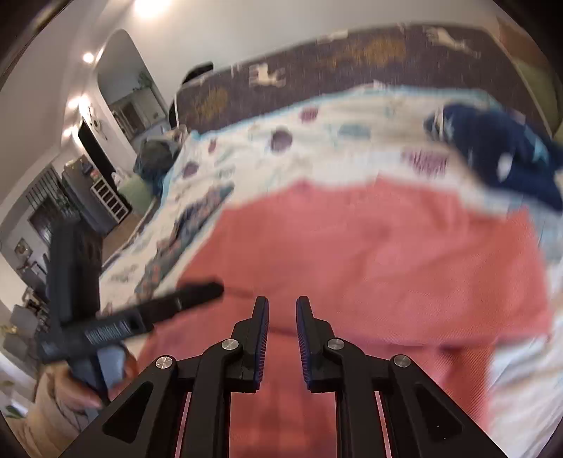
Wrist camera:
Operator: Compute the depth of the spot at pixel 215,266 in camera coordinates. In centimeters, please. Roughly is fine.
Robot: The depth is 29 centimeters.
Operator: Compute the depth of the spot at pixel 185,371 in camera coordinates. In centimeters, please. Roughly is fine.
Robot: The depth is 7 centimeters.
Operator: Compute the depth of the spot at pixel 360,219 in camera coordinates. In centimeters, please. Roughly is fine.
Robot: The depth is 24 centimeters.
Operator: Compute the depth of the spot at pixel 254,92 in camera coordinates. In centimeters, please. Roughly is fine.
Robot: The depth is 89 centimeters.
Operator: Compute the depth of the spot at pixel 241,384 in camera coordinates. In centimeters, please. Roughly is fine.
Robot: The depth is 7 centimeters.
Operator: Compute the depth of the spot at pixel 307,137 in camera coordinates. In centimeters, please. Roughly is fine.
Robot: The depth is 63 centimeters.
